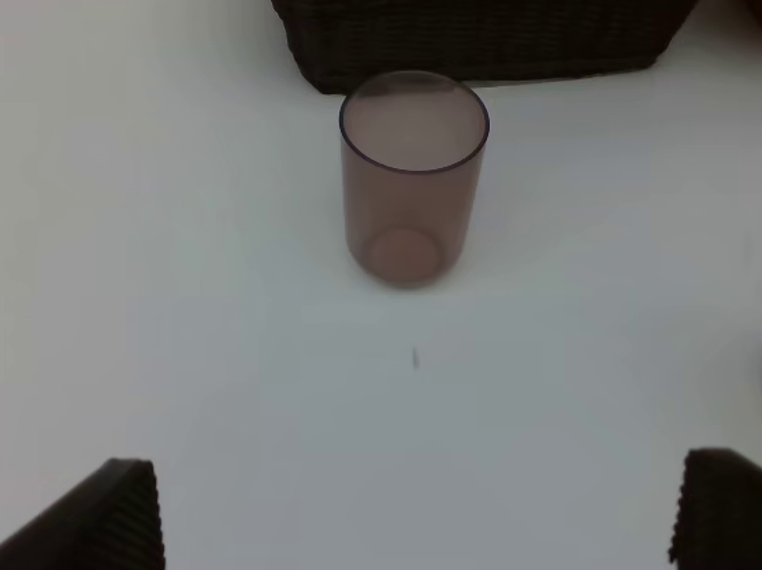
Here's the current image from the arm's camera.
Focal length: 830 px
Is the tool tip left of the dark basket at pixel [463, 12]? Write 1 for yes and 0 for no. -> 1
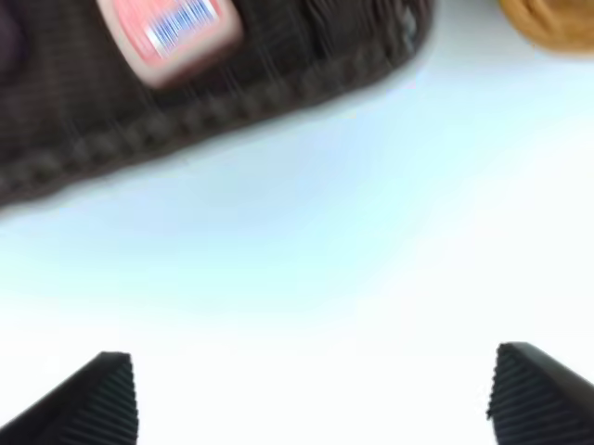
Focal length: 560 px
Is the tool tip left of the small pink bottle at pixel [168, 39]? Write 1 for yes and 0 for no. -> 0
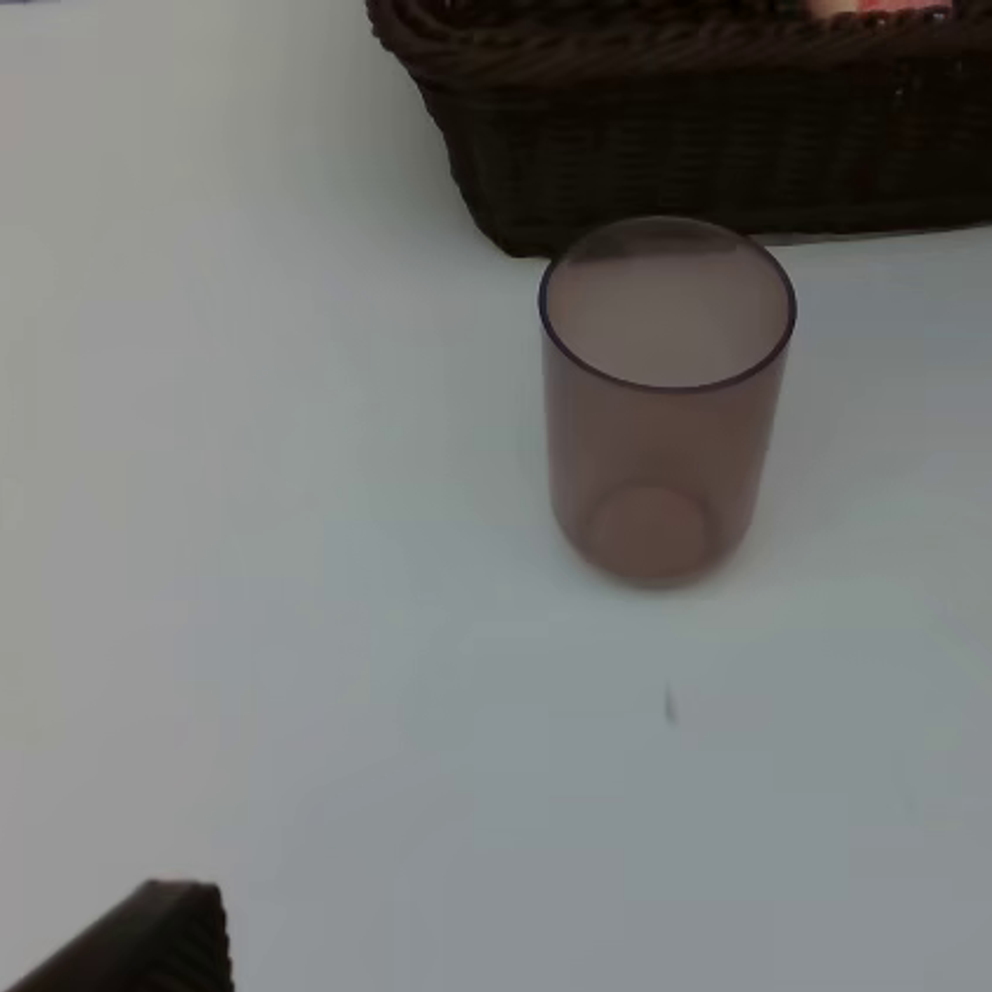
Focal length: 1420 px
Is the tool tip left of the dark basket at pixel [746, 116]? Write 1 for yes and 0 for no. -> 1
